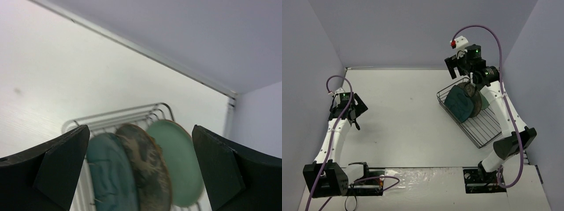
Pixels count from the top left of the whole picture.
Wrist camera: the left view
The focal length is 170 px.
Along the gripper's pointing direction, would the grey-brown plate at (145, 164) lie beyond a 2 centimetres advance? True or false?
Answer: True.
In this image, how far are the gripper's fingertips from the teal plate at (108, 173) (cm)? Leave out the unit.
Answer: 27.2
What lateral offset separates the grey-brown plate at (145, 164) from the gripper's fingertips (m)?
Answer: 0.012 to the right
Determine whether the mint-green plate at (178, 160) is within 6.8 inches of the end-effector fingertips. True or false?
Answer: False.
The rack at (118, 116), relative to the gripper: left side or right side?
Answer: left
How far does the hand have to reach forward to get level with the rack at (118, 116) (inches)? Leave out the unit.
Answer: 8.6
